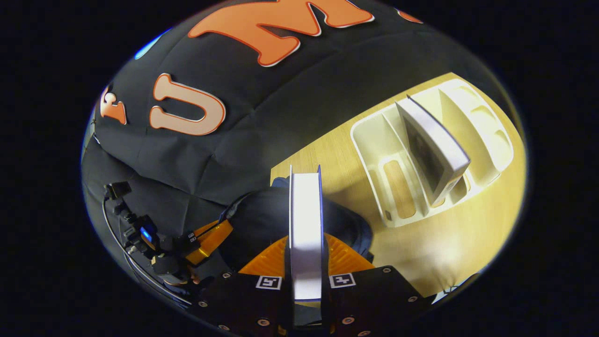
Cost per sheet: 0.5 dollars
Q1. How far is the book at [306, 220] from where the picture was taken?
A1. 5.6 inches or so.

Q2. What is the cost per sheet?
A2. The cost per sheet is 0.5 dollars.

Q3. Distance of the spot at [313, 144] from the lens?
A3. It's 25.6 inches away.

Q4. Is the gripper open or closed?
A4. Closed around an object

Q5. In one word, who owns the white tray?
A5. Unknown

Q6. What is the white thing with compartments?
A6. It is a tray or organizer divided into sections.

